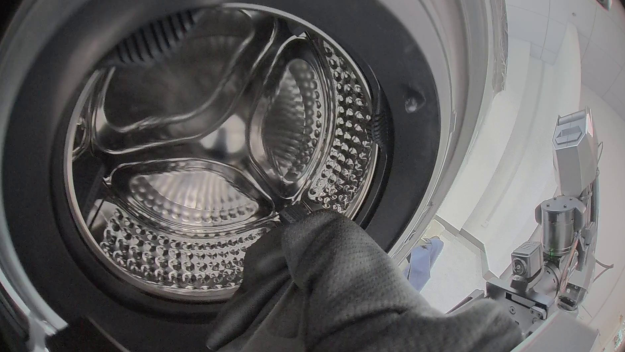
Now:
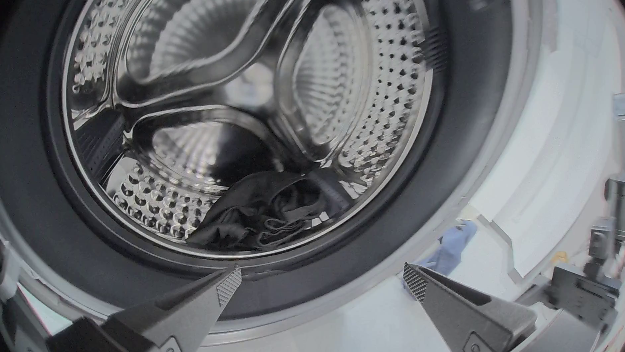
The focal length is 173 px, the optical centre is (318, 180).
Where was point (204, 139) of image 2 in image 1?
[180, 185]
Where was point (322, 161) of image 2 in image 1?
[292, 198]
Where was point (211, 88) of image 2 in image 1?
[187, 141]
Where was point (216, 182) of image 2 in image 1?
[193, 224]
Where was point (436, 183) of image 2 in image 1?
[385, 226]
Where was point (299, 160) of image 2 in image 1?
[270, 198]
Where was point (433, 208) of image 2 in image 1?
[384, 246]
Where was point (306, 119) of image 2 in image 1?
[275, 162]
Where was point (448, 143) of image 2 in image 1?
[393, 196]
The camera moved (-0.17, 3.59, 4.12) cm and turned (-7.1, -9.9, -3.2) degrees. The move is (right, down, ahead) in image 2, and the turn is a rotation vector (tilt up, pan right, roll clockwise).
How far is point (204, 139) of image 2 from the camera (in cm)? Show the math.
Same point in image 1: (180, 185)
Lens distortion: too large to triangulate
Depth ~ 29.0 cm
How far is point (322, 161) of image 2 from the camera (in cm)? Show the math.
Same point in image 1: (292, 198)
Lens distortion: small
With the camera's turn undone = (292, 198) rotated by (7.1, 9.9, 3.2) degrees = (322, 176)
Parallax in y = 176 - 161 = 15 px
Pixels from centre = 176 - 180 = -4 px
Depth = (focal length * move down - pixels from centre * move ahead) / parallax = (173 * 3.59 - (-4) * 4.12) / 15 = (621.07 - (-16.48)) / 15 = 637.55 / 15 = 42.5 cm
